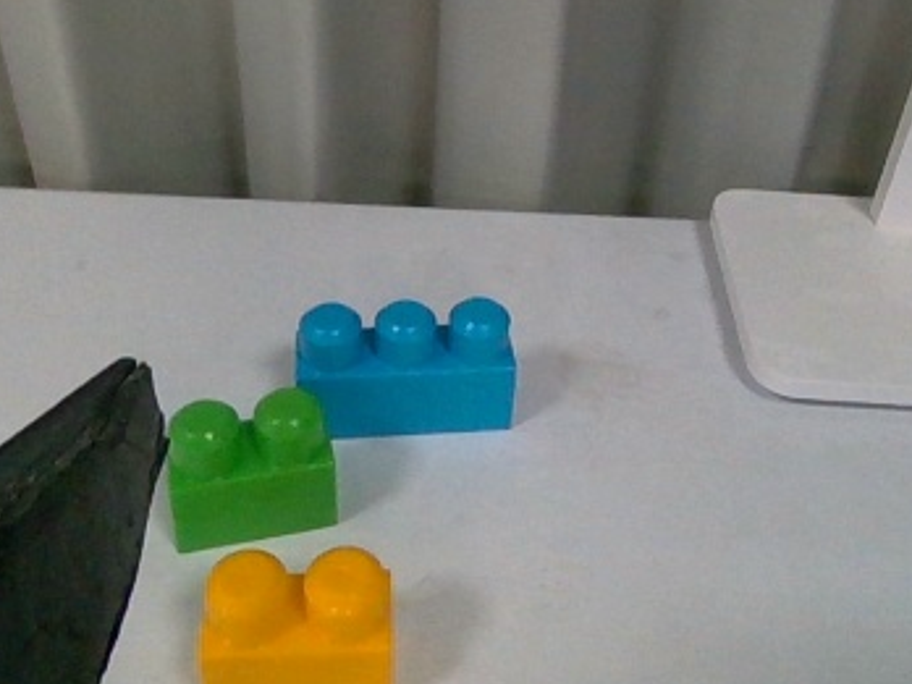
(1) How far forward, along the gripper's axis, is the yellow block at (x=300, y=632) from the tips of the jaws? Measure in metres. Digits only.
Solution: 0.147
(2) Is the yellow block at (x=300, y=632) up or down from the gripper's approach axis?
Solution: down
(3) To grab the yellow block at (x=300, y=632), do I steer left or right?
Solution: left
